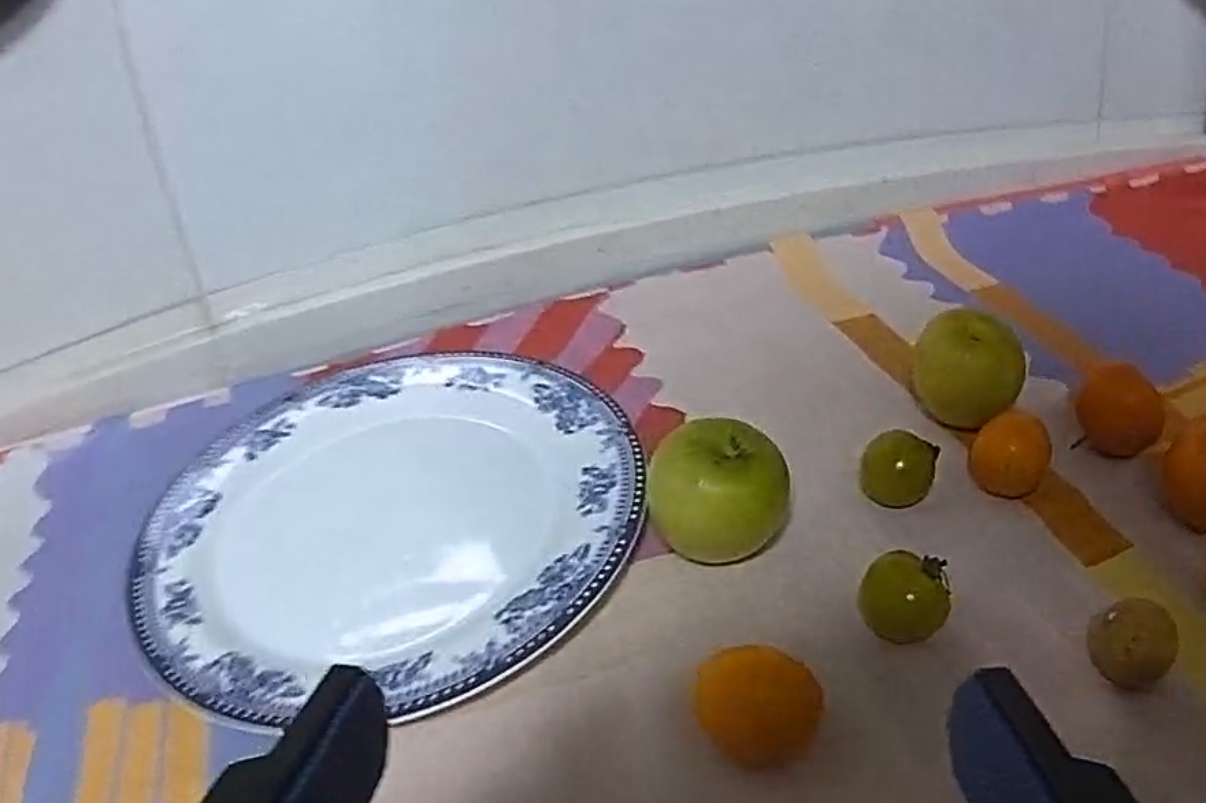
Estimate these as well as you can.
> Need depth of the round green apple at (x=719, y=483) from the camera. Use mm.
That's 269 mm.
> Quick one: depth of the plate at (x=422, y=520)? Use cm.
The plate at (x=422, y=520) sits about 32.3 cm away.
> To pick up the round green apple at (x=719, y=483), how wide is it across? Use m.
0.048 m or so.
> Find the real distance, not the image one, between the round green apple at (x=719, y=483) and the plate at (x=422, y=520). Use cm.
Just about 12.7 cm.
